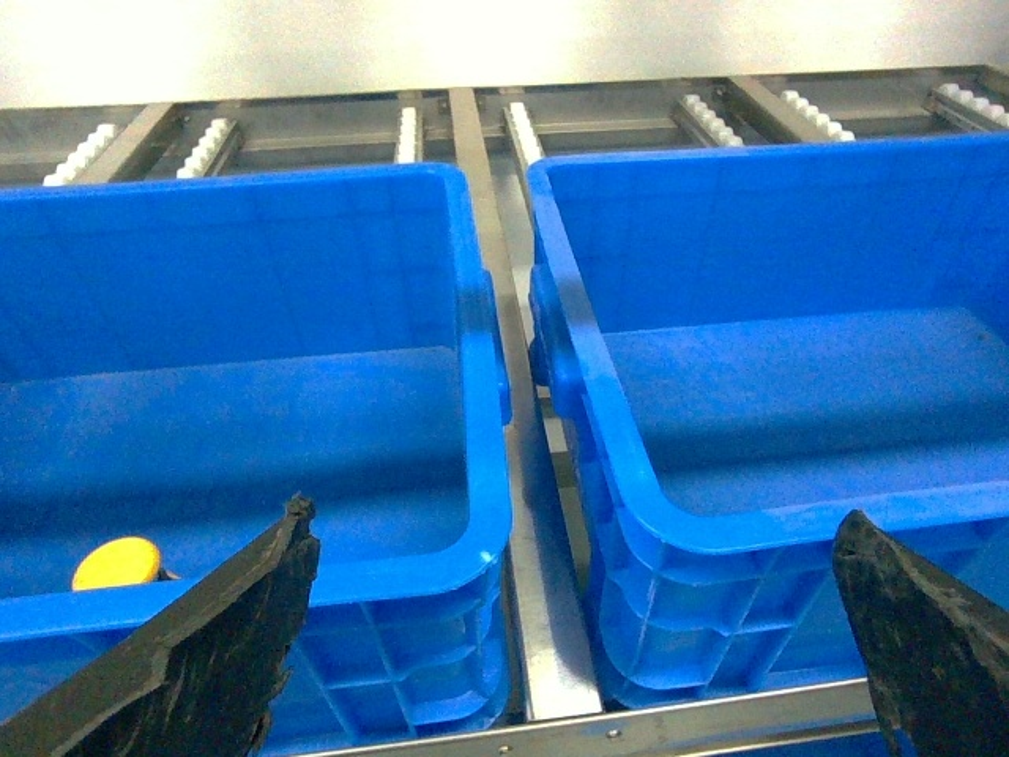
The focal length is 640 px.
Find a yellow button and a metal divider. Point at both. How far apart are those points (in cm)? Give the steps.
Yellow button: pixel (119, 563), depth ≈ 30.4 cm
Metal divider: pixel (530, 521), depth ≈ 39.7 cm
Gap in the image plane ≈ 19.9 cm
Depth gap = 39.7 - 30.4 = 9.3 cm
Total distance = √(gap in the image plane² + depth gap²) = √(19.9² + 9.3²) = 22.0 cm
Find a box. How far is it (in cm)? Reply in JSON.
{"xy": [473, 316], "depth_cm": 31.4}
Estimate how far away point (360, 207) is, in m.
0.43
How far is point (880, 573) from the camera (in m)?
0.09
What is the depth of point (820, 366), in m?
0.52
